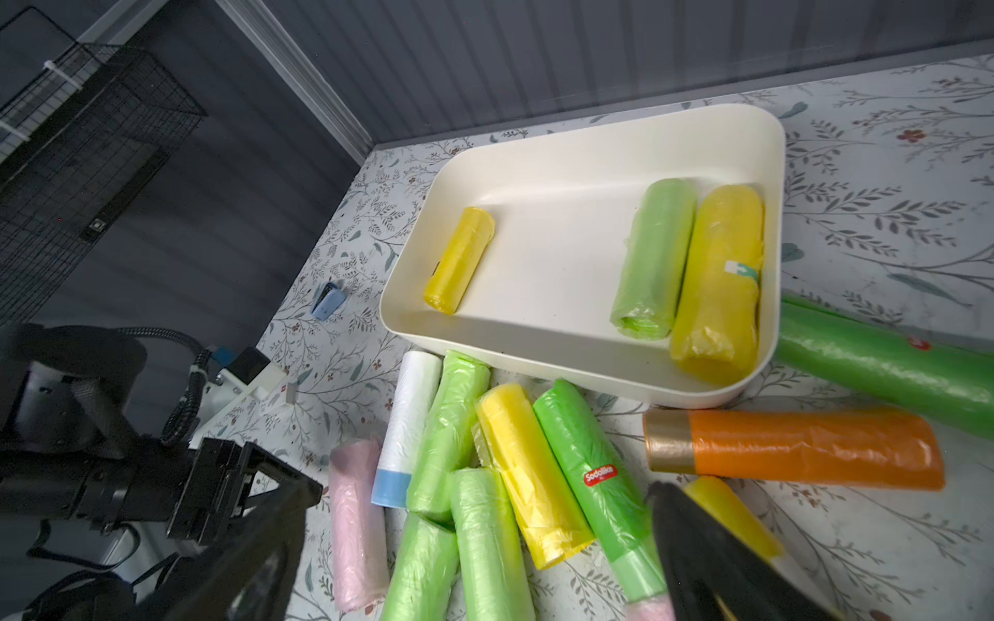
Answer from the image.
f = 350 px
- claw tip to the small yellow roll at (712, 341) distance: 9.3 inches
- fingertips → the orange roll at (875, 447): 9.9 inches
- sideways alignment to the boxed green roll at (588, 458): 3.2 inches to the right
- the boxed green roll at (588, 458) forward distance from tips along the gripper's pointing direction: 5.0 inches
